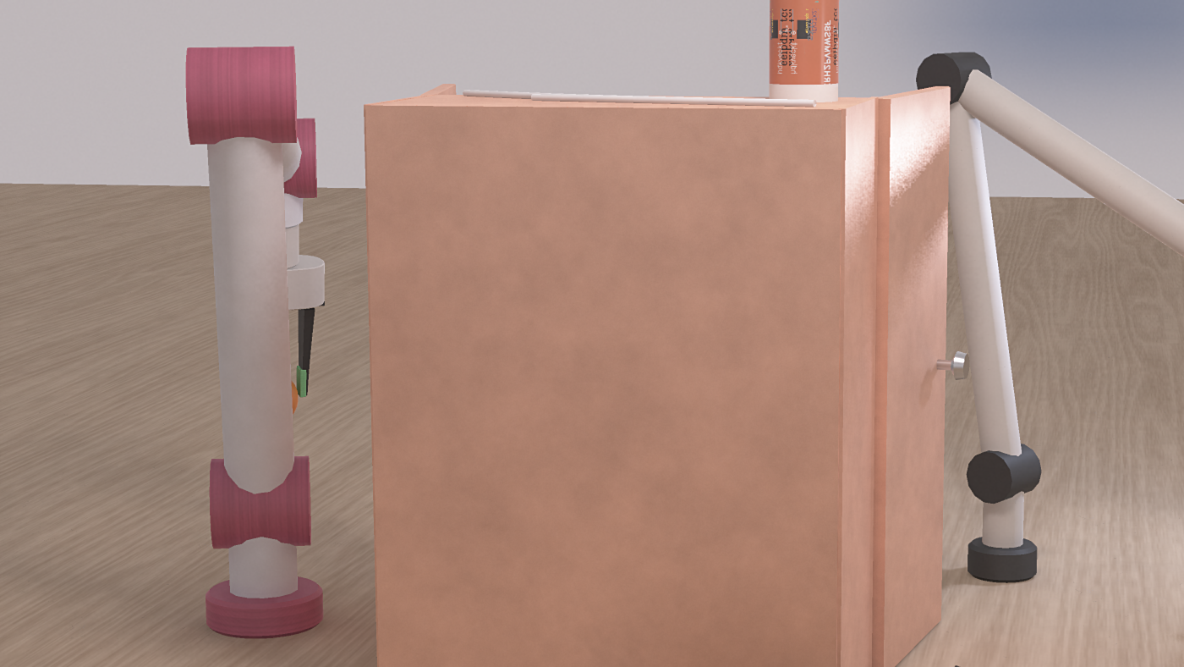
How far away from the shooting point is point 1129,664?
2088 millimetres

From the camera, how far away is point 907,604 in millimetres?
2105

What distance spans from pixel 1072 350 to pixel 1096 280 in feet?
2.95

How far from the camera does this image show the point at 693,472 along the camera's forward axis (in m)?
1.88

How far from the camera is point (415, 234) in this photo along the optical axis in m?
1.92

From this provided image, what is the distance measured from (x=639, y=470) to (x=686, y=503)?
4.8 cm

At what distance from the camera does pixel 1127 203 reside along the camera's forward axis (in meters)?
2.23

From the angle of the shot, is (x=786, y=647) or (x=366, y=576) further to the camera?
(x=366, y=576)

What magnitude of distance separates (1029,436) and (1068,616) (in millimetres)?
890

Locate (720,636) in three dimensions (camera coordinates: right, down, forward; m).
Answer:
(0.108, 0.255, 1.899)

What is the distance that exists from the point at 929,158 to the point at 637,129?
14.35 inches

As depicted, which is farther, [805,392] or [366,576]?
[366,576]

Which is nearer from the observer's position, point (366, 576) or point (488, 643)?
point (488, 643)

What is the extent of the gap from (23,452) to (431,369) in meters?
1.30

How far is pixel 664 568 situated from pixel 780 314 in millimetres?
241

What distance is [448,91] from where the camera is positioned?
2204mm

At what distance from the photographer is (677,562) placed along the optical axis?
189.9 centimetres

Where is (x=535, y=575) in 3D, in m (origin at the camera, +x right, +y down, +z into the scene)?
(-0.048, 0.208, 1.936)

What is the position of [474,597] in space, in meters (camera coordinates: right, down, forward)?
(-0.102, 0.229, 1.955)

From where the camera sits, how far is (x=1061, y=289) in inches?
178.48

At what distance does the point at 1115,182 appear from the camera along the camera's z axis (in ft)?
7.34
